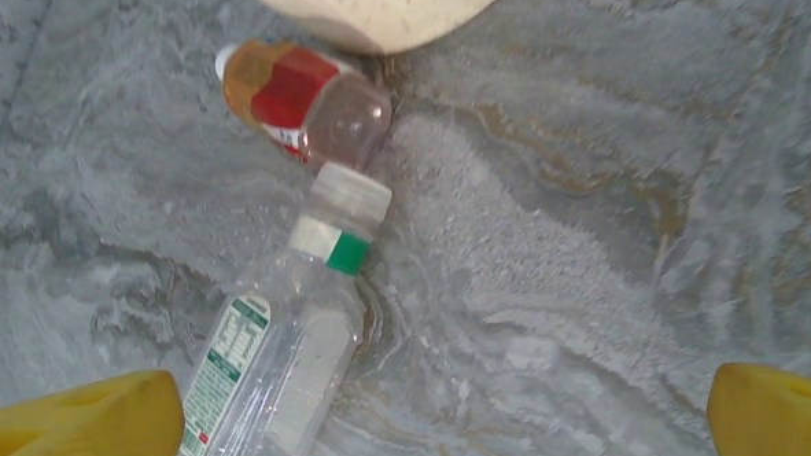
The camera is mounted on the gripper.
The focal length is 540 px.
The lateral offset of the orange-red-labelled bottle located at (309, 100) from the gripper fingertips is 6.8 cm left.
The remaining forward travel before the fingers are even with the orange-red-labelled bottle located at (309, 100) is 19.9 cm.
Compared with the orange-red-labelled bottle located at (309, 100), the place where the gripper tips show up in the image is lower.
